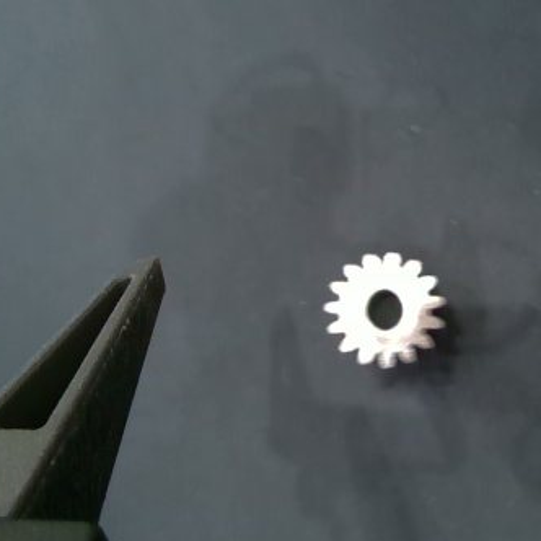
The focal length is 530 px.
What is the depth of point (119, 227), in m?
0.242
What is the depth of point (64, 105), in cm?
25.0
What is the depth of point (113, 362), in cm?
9.4
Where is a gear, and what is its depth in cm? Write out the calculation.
Location: (390, 276)
Edges: (384, 255), (384, 367)
Apparent size = 367 − 255 = 112 px
Physical size ≈ 4.2 cm
Depth = focal length × physical size ÷ apparent size = 530 × 4.2 ÷ 112 = 19.9 cm
